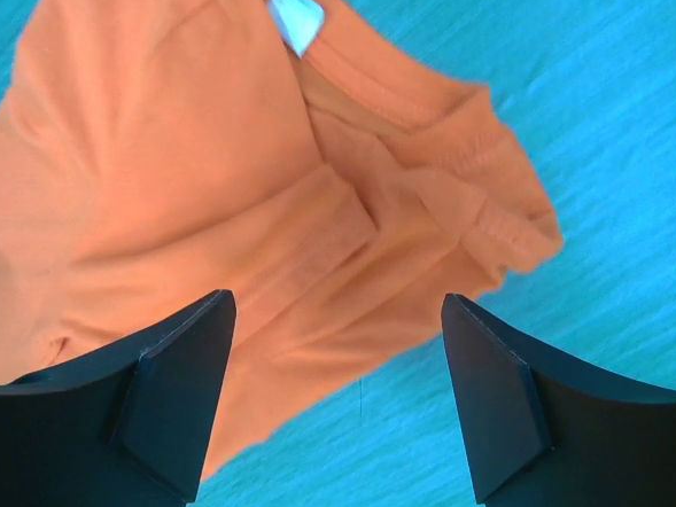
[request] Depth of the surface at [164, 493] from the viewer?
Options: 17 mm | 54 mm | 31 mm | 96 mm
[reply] 96 mm
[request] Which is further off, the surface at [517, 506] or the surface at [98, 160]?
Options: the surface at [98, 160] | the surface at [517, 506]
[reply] the surface at [98, 160]
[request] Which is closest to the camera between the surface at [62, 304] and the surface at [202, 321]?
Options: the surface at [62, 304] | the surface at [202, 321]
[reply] the surface at [202, 321]
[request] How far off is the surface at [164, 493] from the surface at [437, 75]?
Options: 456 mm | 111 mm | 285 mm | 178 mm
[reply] 178 mm
